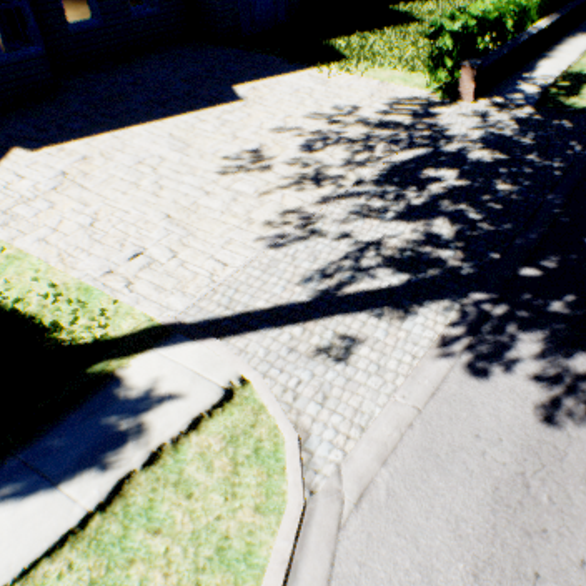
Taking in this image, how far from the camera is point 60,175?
35.7ft

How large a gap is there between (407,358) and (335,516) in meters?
2.17

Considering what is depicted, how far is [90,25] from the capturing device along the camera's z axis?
51.5ft

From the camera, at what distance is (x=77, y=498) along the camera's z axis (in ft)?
17.8

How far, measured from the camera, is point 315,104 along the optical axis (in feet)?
43.6

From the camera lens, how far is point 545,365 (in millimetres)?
6140

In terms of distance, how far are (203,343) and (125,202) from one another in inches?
165

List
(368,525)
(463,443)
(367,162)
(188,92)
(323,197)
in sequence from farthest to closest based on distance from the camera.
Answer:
(188,92) > (367,162) > (323,197) > (463,443) > (368,525)

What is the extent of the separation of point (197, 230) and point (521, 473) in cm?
622

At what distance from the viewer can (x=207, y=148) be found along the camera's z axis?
11529 mm

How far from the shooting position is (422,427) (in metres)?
5.66

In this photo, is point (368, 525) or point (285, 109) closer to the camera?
point (368, 525)

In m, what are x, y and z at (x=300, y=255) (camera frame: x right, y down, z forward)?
(0.16, -0.58, 8.30)

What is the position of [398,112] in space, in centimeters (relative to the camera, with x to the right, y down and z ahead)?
(262, -441, 1269)

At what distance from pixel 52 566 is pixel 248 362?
2.69 meters

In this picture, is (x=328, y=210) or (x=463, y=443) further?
(x=328, y=210)

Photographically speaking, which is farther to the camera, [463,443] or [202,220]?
[202,220]

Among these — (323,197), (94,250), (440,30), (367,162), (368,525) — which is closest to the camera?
(368,525)

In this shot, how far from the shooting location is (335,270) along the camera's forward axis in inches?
310

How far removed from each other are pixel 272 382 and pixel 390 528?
85.8 inches

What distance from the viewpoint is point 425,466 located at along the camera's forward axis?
529 cm

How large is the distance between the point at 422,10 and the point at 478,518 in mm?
21088

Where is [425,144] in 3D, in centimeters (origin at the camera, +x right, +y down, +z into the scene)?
(290, -324, 1121)
